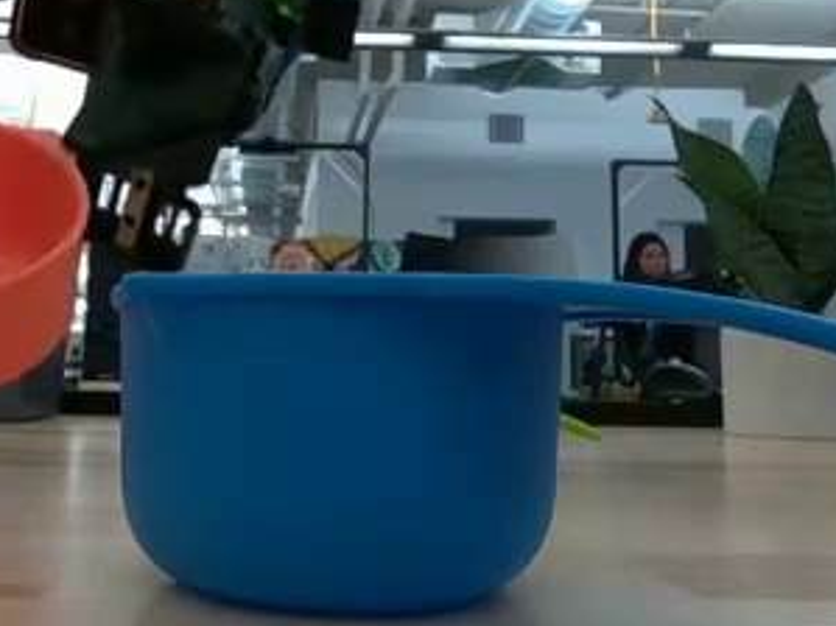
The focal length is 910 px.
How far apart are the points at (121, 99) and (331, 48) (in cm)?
18.7
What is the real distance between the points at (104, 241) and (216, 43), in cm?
11.2
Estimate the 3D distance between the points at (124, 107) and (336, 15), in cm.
18.8
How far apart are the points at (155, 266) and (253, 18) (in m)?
0.120
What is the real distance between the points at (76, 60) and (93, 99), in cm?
9.7
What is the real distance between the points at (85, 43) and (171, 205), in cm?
7.8
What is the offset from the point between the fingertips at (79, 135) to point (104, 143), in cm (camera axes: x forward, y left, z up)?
0.4, -0.7, -0.2
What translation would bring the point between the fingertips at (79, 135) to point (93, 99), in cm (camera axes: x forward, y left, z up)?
0.6, -0.3, 1.3
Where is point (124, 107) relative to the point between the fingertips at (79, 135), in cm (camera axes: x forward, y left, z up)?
0.7, -1.3, 1.1
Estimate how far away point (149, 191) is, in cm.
39.9
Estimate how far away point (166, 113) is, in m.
0.319
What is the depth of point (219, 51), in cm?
33.5
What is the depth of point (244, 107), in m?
0.379
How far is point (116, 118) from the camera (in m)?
0.301
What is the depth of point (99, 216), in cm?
41.9
